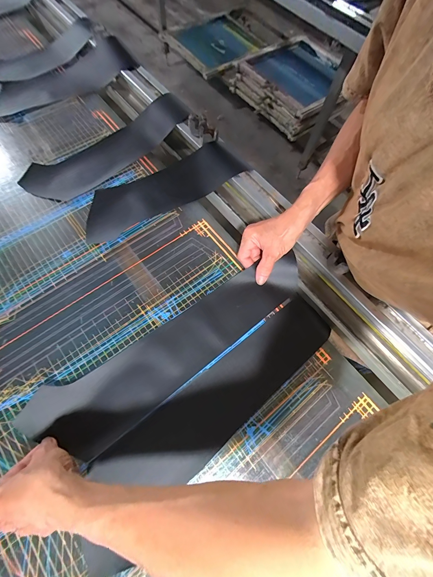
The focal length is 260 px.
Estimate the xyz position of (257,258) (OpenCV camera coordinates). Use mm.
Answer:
(72, -53, 451)

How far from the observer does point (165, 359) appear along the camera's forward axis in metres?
0.395

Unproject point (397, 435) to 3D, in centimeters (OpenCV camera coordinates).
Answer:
(11.0, 9.0, 15.7)

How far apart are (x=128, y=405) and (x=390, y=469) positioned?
324 mm

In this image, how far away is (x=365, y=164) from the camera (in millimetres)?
292

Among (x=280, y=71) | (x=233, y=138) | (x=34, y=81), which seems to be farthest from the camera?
(x=233, y=138)

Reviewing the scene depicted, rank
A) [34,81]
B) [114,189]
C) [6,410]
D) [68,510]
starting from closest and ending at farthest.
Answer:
1. [68,510]
2. [6,410]
3. [114,189]
4. [34,81]

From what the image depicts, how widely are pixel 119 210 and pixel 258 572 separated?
0.520 m

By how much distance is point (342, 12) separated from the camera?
80.5 centimetres

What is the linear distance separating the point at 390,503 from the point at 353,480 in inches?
0.88

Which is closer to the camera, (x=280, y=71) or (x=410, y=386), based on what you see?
(x=410, y=386)

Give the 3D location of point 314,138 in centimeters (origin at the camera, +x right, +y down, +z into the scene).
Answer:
(47.6, -73.2, 125.9)

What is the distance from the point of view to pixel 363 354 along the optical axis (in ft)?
1.425

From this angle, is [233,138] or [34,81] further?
[233,138]

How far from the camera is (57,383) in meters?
0.381

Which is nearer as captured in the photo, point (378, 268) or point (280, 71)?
point (378, 268)

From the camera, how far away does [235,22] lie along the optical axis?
5.442 feet

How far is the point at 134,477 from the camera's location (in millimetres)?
341

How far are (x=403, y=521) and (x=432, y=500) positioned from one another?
2.2cm

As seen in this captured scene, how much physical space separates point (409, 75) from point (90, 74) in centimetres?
72.6

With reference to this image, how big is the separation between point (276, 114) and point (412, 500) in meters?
1.591

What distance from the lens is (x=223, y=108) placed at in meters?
1.620

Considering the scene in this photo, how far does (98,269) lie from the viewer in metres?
0.452
